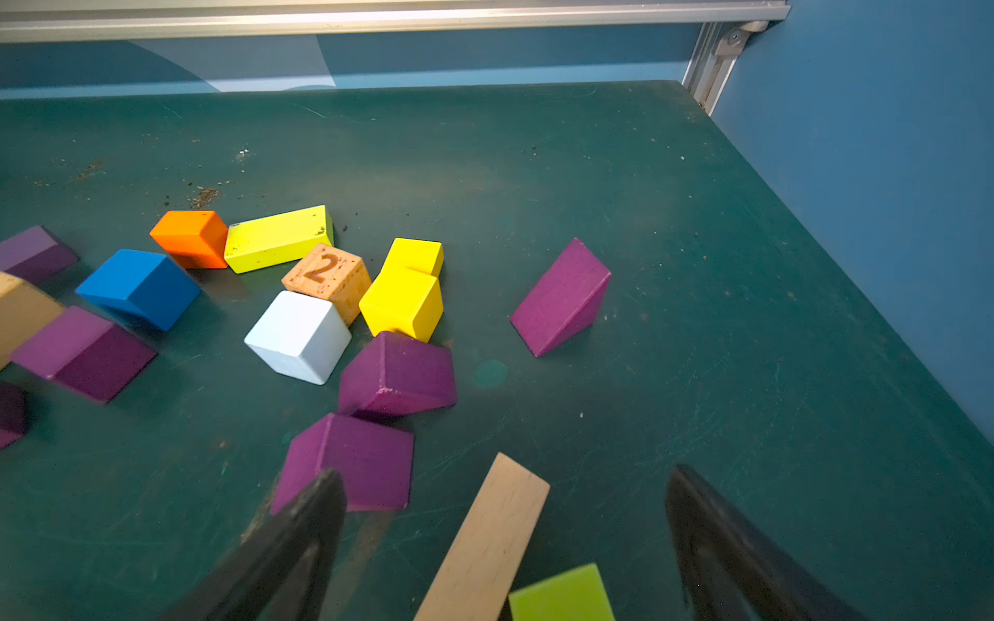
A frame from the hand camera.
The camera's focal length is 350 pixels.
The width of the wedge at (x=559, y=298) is four centimetres.
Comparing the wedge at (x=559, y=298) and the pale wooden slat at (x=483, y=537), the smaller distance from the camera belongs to the pale wooden slat.
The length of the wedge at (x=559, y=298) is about six centimetres.
